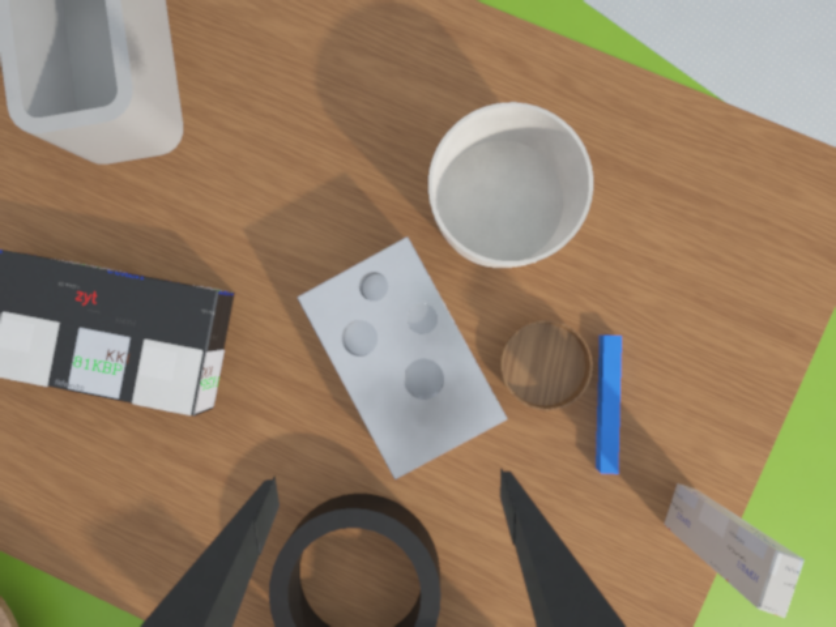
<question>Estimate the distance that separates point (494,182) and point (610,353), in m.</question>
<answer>0.123</answer>
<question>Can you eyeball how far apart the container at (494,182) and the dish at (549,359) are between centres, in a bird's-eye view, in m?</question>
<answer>0.101</answer>
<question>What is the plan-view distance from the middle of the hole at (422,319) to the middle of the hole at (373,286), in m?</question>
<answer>0.033</answer>
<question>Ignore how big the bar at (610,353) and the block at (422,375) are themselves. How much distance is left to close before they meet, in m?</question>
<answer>0.058</answer>
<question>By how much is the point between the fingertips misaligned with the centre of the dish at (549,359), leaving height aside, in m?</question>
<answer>0.084</answer>
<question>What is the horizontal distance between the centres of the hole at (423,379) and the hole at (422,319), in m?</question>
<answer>0.034</answer>
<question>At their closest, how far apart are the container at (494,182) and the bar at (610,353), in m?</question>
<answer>0.061</answer>
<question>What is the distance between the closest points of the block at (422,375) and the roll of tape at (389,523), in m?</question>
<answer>0.021</answer>
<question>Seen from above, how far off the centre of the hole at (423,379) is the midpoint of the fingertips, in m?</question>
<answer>0.021</answer>
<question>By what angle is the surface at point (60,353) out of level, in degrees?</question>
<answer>0</answer>
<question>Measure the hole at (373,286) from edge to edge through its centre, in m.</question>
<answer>0.017</answer>
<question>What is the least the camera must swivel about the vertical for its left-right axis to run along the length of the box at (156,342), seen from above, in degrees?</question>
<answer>11</answer>
